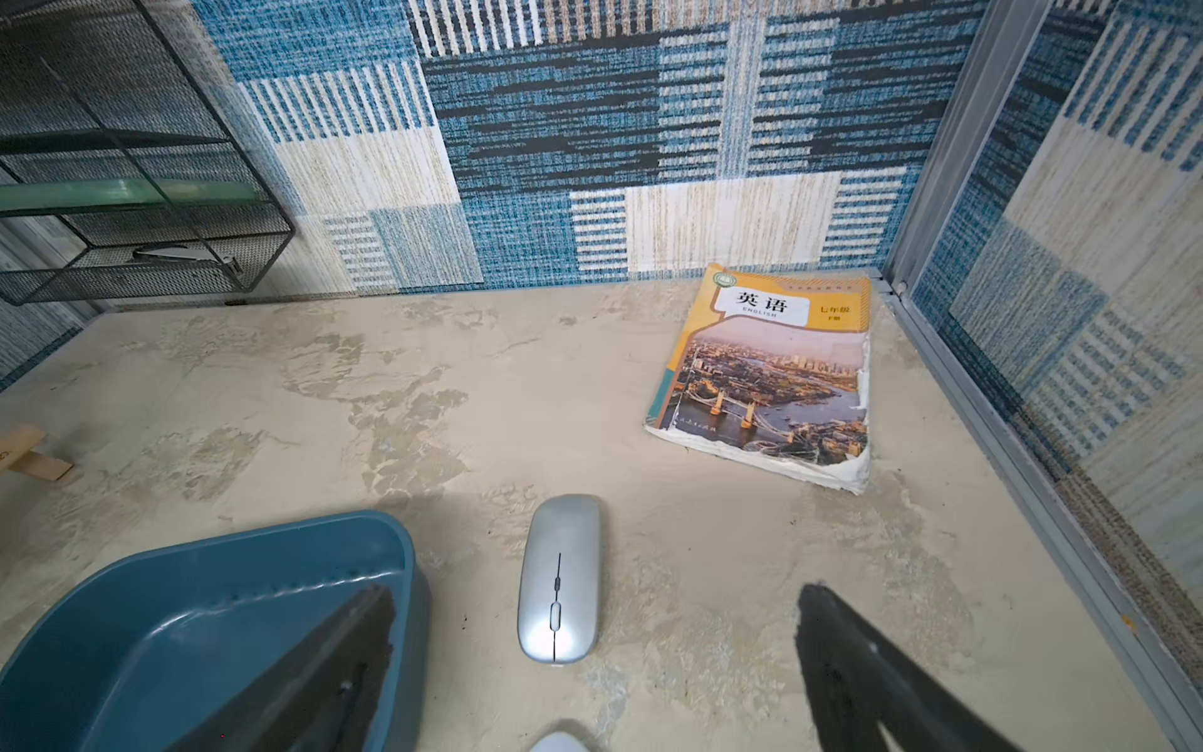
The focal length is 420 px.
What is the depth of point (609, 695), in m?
0.27
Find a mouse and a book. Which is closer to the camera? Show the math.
Mouse: pixel (561, 559), depth: about 31.7 cm
Book: pixel (762, 395), depth: about 40.2 cm
Depths: 31.7 < 40.2
Closer to the camera: mouse
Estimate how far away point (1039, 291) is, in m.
0.38
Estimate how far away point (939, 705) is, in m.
0.06
